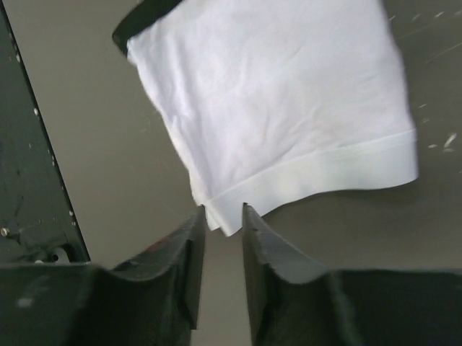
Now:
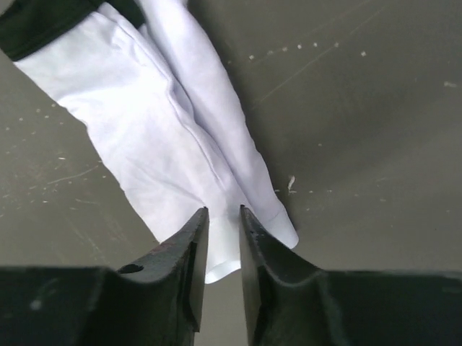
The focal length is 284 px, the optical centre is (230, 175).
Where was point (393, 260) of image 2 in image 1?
out of view
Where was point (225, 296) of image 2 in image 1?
[343, 259]
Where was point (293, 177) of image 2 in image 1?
[454, 135]
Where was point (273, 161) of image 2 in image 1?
[436, 115]
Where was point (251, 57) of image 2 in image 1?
[440, 13]
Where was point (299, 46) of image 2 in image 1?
out of view
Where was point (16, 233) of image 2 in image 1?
[149, 150]
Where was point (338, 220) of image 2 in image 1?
out of view
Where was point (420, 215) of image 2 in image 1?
out of view
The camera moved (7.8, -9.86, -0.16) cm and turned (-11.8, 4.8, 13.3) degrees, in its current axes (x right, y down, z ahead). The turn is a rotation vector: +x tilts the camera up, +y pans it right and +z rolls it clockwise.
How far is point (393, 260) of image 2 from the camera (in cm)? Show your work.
In image 1: out of view, so can't triangulate
Depth ≈ 20.0 cm
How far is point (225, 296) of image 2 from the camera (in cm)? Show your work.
In image 1: (343, 259)
Lens distortion: small
Corrected for the turn = (343, 259) rotated by (11.8, -4.8, -13.3) degrees = (322, 174)
Shift in y = 174 − 296 = -122 px
Pixels from centre = 174 − 175 = -1 px
Depth = (focal length × move down − pixels from centre × move ahead) / shift = (284 × (-9.86) − (-1) × (-0.16)) / (-122) = (-2800.24 − 0.16) / (-122) = -2800.4 / (-122) = 23.0 cm
